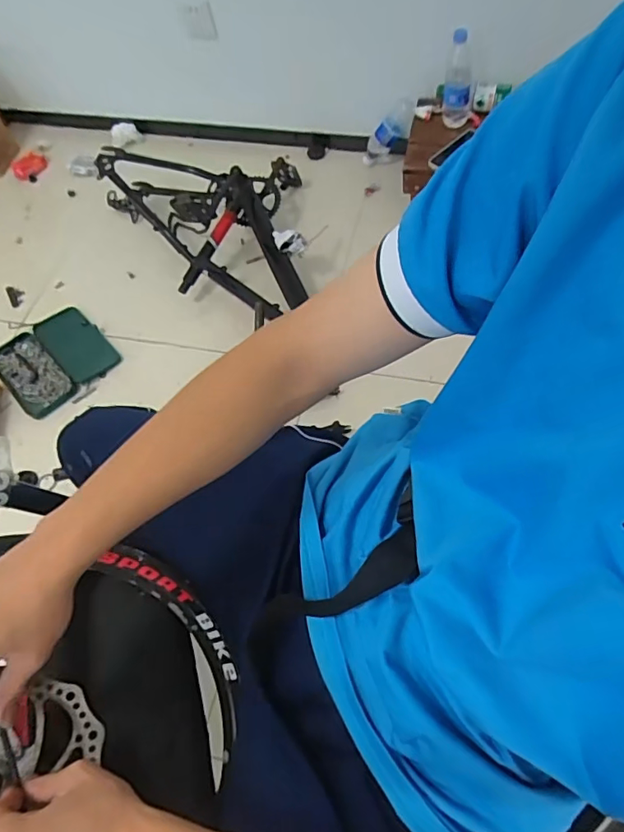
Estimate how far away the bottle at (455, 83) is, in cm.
126.6
